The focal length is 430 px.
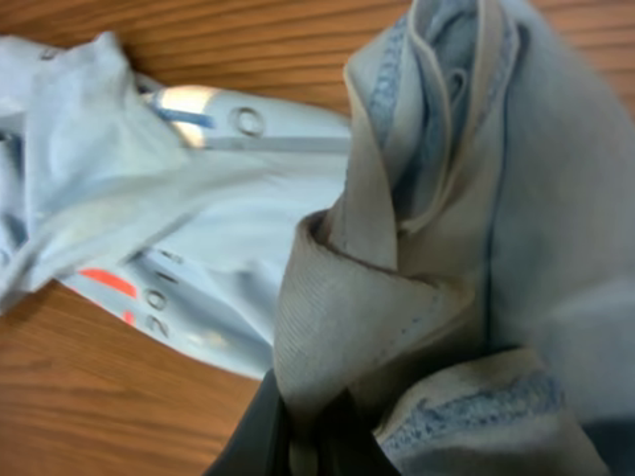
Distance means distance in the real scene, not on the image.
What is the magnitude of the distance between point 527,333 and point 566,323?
1.5 centimetres

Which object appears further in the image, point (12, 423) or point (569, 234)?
point (12, 423)

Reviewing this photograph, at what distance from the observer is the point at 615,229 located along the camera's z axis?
15.7cm

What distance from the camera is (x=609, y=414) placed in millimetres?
164

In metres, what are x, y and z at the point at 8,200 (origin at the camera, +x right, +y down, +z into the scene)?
(-0.190, -0.023, 0.255)

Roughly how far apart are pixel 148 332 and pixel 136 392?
5.8 centimetres

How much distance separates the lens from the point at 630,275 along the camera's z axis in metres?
0.16

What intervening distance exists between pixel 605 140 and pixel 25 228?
0.30 metres

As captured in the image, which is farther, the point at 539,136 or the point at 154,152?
the point at 154,152

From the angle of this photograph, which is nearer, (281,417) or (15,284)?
(281,417)

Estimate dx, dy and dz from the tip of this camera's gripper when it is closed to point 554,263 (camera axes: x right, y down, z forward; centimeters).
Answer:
(9.2, -2.5, 6.8)

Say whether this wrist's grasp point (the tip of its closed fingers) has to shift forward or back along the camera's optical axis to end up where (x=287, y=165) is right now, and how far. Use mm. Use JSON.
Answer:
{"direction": "forward", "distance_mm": 103}

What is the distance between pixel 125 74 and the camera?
21.6cm

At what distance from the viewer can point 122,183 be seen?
230 millimetres

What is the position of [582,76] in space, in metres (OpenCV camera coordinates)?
(0.096, -0.059, 0.158)

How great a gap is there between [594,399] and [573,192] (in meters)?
0.08

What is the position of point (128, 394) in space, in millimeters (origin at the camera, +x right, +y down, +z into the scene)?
(-123, 102, 274)

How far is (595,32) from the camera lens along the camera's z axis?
0.544 feet

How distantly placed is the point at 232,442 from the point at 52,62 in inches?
9.71

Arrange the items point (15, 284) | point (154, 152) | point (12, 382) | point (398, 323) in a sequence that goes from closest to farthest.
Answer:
point (398, 323) → point (154, 152) → point (15, 284) → point (12, 382)

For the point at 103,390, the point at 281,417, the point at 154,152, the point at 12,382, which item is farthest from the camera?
the point at 12,382

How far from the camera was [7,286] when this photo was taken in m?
0.24

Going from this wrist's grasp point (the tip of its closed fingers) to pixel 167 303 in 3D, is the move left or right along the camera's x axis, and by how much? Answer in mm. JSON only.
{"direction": "left", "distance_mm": 80}

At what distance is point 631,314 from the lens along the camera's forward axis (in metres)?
0.16

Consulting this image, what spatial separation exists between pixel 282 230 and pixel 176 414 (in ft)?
0.48

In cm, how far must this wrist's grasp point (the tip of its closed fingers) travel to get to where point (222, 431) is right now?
18.5

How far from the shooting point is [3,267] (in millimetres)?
264
